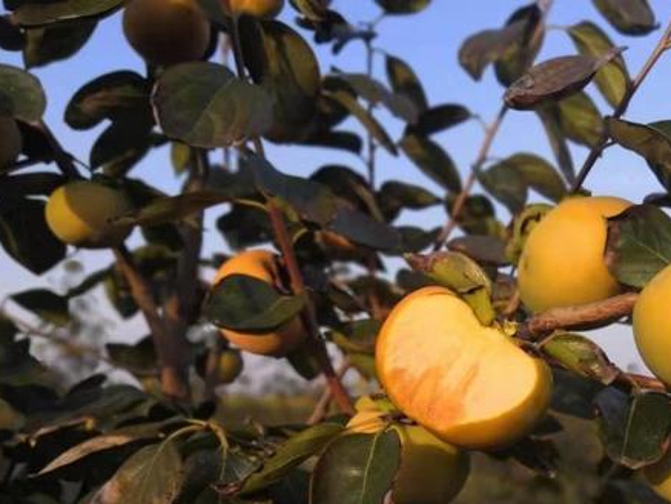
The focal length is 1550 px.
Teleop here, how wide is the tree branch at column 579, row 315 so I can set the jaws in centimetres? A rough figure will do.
1 cm
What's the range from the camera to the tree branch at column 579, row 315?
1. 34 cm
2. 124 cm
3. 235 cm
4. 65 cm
4
